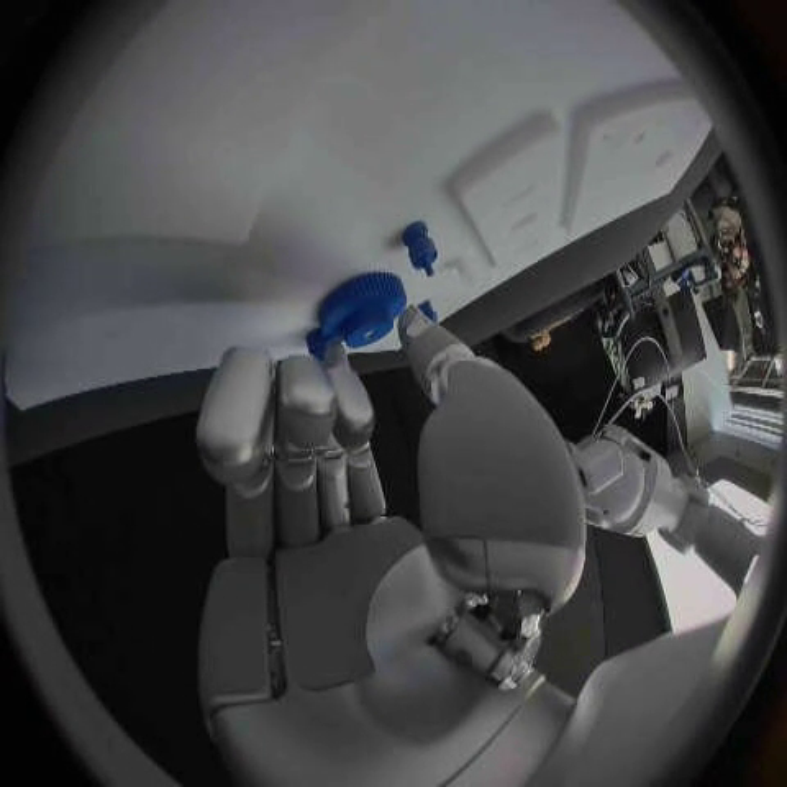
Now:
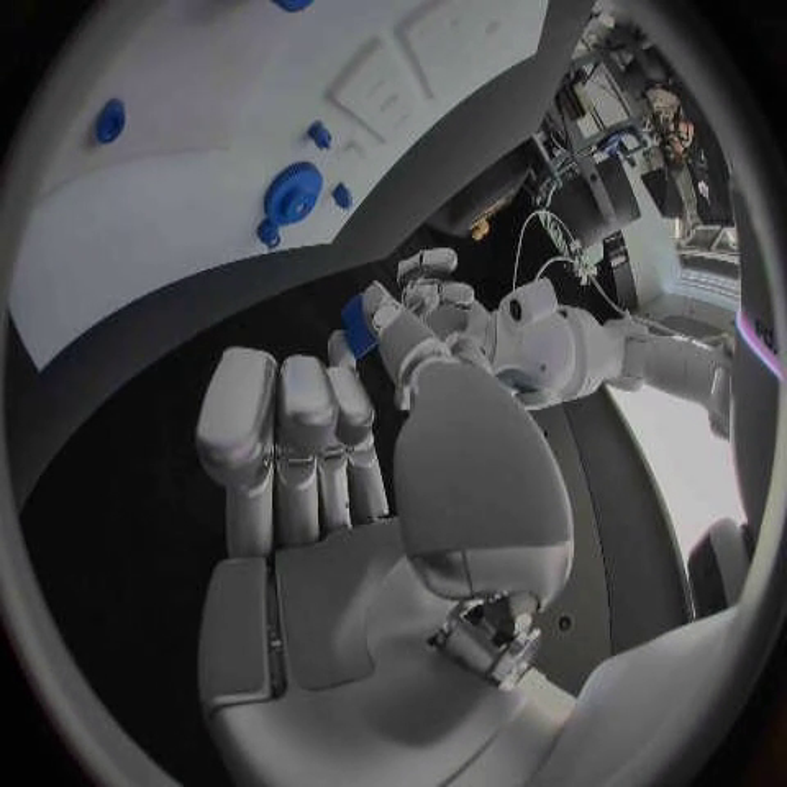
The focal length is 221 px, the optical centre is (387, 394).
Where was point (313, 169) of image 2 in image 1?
[397, 285]
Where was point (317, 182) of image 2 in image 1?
[398, 303]
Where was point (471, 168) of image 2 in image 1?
[558, 293]
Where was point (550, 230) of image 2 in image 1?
[610, 355]
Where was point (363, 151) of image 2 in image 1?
[466, 271]
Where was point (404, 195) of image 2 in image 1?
[487, 314]
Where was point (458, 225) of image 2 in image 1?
[523, 334]
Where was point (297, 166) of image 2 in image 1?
[375, 277]
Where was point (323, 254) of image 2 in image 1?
[386, 356]
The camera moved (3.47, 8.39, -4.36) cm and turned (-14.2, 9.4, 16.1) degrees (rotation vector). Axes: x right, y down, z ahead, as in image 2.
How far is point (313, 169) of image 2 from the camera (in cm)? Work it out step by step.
Same point in image 1: (397, 285)
Lens distortion: too large to triangulate
Depth by eye: about 15.5 cm
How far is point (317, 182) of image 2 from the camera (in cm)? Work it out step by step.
Same point in image 1: (398, 303)
Lens distortion: too large to triangulate
Depth by eye: about 16.5 cm
